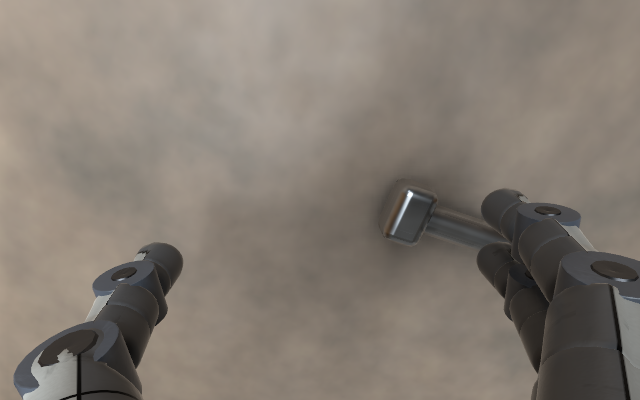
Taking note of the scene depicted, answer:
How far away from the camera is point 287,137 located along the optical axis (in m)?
0.169

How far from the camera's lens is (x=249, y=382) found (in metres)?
0.229

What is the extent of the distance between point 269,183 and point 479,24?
13.3 cm

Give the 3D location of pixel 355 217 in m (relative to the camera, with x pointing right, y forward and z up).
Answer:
(0.021, 0.184, -0.010)

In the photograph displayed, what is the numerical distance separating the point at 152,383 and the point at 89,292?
8.4cm

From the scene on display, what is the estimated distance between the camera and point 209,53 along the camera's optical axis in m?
0.155

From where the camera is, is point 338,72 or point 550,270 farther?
point 338,72

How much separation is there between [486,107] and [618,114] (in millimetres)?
70

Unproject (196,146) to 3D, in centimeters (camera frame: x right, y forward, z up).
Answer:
(-6.8, 17.1, 3.0)

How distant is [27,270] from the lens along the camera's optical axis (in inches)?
7.79

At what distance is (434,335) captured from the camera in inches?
8.39

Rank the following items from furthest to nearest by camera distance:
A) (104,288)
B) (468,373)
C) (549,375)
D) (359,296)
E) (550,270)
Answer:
1. (468,373)
2. (359,296)
3. (104,288)
4. (550,270)
5. (549,375)

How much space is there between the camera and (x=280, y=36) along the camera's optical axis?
15.2 cm

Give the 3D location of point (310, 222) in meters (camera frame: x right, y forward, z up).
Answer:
(-0.006, 0.186, -0.013)

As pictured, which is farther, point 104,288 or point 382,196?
point 382,196

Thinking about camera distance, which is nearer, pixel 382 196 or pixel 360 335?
pixel 382 196

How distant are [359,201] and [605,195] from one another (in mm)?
142

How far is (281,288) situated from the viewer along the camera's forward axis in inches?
7.92

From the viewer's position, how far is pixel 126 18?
150mm

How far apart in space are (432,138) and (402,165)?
21 mm

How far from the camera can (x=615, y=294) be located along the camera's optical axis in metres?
0.057

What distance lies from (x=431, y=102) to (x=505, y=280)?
9.6 cm

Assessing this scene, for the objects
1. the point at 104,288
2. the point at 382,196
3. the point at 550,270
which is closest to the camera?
the point at 550,270
